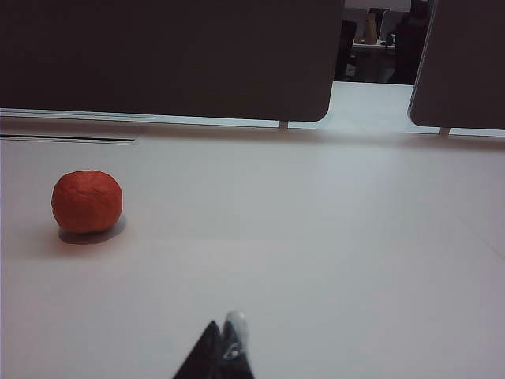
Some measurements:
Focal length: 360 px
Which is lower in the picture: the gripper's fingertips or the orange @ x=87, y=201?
The gripper's fingertips.

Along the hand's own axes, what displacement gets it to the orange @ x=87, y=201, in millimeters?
left 179, then down 133, then forward 256

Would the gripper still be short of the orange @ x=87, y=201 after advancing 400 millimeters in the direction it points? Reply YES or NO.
NO.

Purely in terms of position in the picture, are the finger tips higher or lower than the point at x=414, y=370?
Higher.

